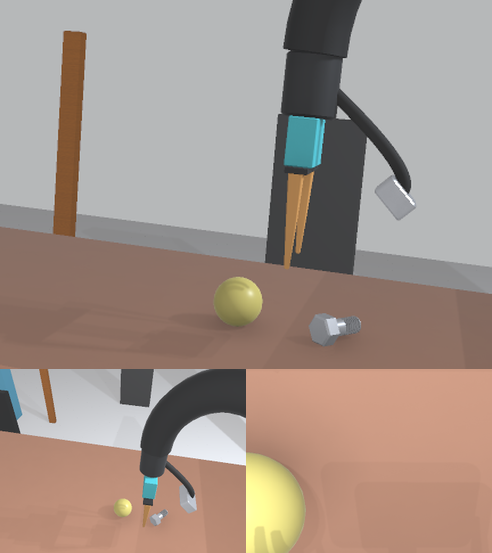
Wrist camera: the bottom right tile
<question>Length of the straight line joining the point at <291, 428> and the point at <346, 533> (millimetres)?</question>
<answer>approximately 86 millimetres</answer>
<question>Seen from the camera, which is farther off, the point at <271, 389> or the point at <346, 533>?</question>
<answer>the point at <346, 533></answer>
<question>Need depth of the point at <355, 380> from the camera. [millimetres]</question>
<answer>approximately 193 millimetres</answer>
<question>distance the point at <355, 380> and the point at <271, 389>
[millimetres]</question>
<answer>approximately 38 millimetres</answer>
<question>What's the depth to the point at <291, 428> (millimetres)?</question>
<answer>approximately 210 millimetres</answer>
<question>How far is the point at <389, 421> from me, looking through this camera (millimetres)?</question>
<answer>approximately 208 millimetres</answer>
